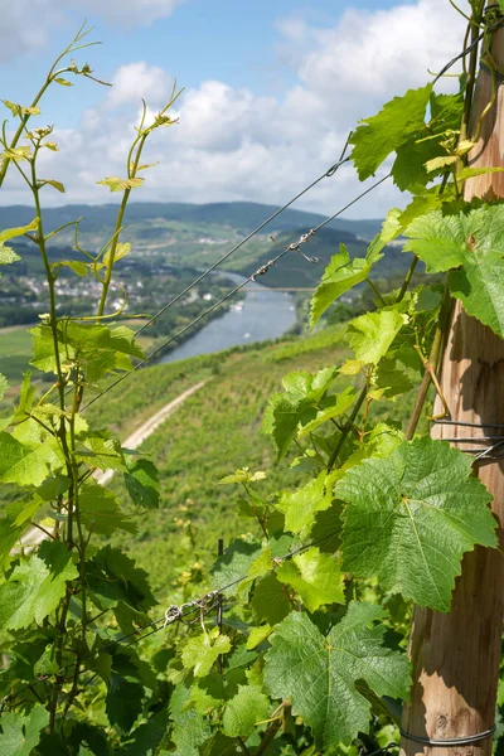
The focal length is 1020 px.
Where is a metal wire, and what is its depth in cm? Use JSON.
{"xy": [237, 287], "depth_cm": 96.1}
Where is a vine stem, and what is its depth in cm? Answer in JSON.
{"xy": [366, 388], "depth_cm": 93.8}
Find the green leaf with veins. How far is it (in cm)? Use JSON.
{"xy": [413, 519], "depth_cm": 91.1}
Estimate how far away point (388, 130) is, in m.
0.933
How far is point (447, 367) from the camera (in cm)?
92.2
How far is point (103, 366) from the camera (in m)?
0.936
